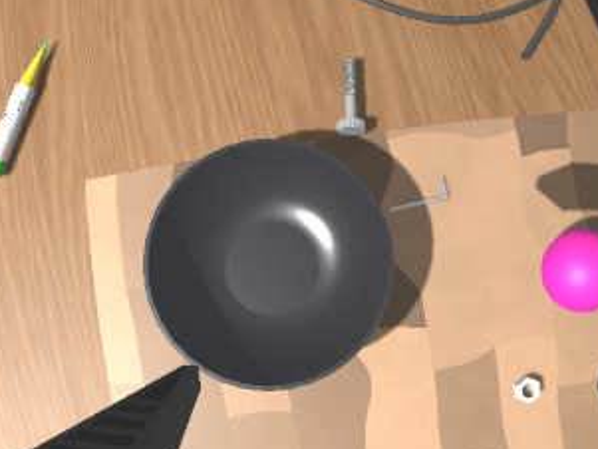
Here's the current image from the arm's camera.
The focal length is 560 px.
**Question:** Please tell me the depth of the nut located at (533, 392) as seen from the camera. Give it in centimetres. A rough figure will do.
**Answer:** ~34 centimeters

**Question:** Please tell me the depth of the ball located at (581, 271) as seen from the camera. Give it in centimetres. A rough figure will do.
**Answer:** ~31 centimeters

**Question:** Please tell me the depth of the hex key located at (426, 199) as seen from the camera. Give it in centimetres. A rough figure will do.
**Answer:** ~37 centimeters

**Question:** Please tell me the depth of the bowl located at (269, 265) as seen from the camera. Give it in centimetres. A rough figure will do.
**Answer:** ~36 centimeters

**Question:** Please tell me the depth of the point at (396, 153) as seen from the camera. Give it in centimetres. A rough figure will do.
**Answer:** ~38 centimeters

